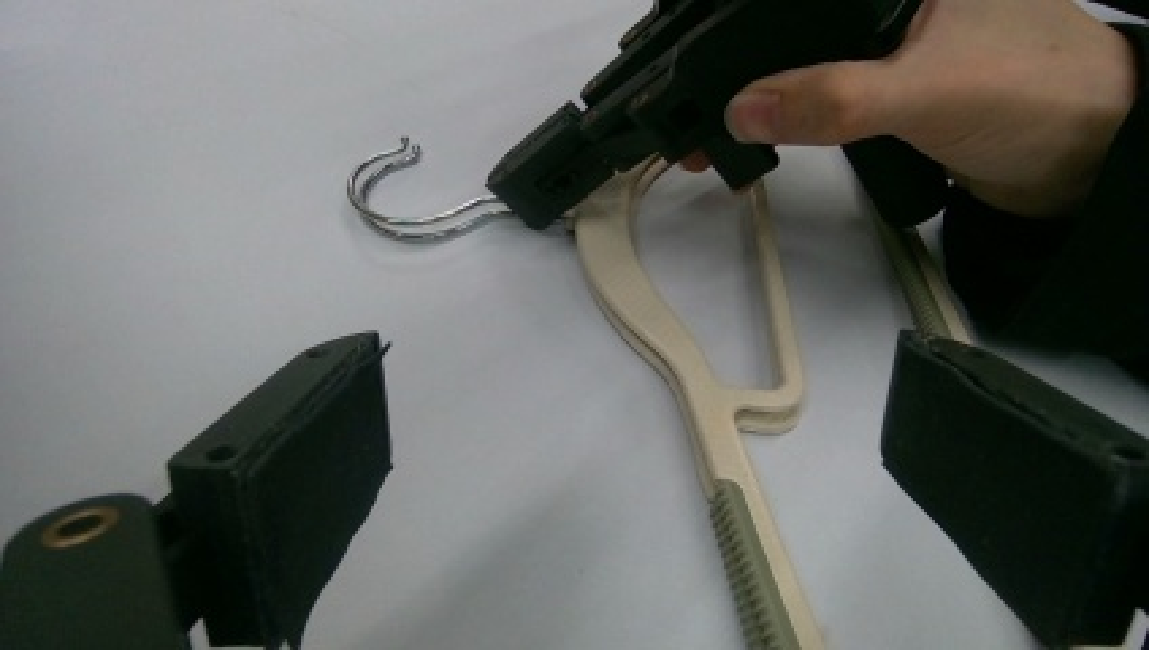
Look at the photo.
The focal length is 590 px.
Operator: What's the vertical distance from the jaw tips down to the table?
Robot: The drop is 50 millimeters.
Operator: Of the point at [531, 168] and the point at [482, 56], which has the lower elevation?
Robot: The point at [482, 56] is lower.
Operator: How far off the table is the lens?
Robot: It's 140 millimeters up.
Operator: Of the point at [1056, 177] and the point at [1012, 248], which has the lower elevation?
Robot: It's the point at [1012, 248].
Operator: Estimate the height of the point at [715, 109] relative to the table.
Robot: It's 55 millimeters up.
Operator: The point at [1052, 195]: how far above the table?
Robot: Its height is 42 millimeters.
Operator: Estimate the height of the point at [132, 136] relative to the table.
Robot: It's 0 millimeters up.
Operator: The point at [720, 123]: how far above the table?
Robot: It's 51 millimeters up.
